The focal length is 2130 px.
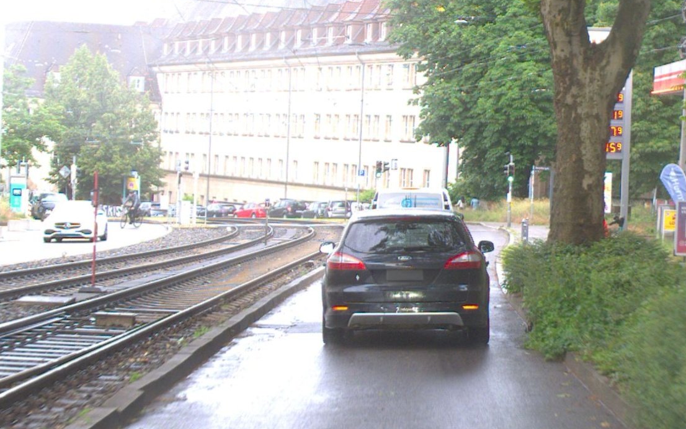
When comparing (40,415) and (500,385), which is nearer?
(40,415)

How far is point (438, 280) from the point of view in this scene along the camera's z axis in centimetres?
2174

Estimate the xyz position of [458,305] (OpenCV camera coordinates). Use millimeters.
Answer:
(1189, 922, 21776)

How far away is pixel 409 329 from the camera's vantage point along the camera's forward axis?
22.4 m

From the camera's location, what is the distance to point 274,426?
14.9 meters

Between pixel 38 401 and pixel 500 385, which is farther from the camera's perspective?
pixel 500 385

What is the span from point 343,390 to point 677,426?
5670 mm

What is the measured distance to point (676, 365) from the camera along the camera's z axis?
12.3m

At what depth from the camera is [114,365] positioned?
20.0 metres

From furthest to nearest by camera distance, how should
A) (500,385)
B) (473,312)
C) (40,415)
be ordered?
1. (473,312)
2. (500,385)
3. (40,415)

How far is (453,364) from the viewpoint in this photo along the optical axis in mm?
20641

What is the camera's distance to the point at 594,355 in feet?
64.8

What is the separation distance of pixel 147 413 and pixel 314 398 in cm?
239

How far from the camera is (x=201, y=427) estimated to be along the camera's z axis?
48.2ft

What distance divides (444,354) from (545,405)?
5.51 meters

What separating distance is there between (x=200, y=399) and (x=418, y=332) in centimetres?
584

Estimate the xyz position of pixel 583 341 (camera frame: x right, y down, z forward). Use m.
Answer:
(2.33, 1.22, 20.51)

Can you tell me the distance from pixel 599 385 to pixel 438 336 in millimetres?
4401

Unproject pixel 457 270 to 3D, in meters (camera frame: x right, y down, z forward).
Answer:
(1.18, 0.57, 21.87)

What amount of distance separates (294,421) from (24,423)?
193 centimetres

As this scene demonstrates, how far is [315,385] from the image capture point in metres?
18.3

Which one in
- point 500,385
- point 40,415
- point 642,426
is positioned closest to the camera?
point 642,426
